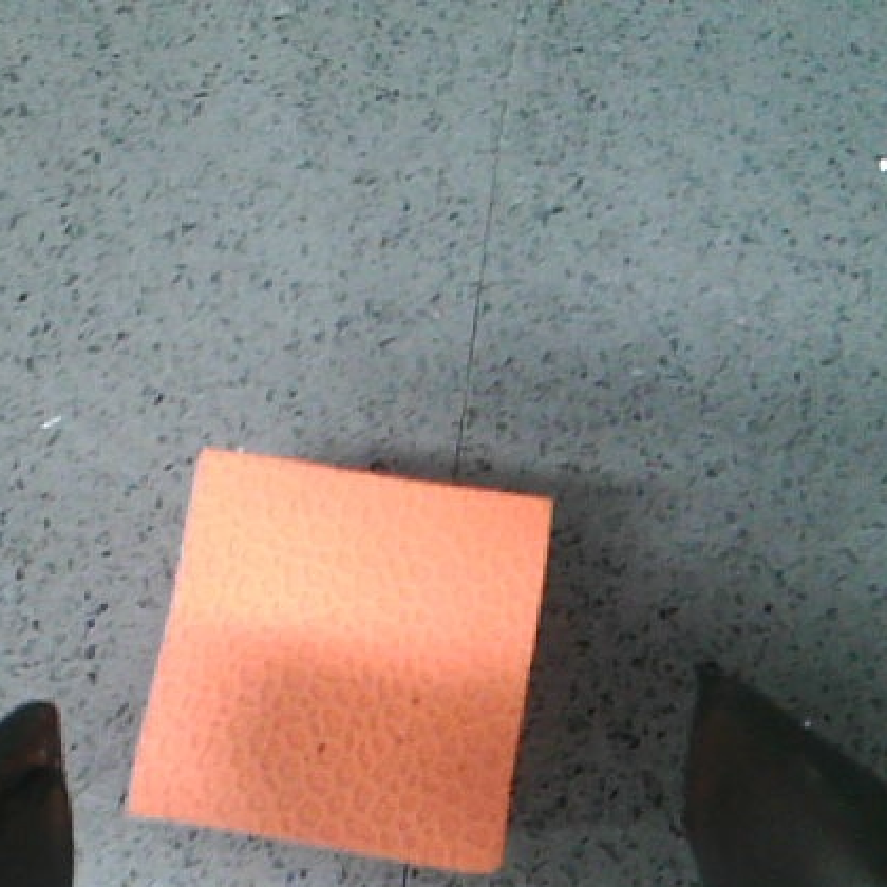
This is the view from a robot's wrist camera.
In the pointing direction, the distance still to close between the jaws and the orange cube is 5 cm.
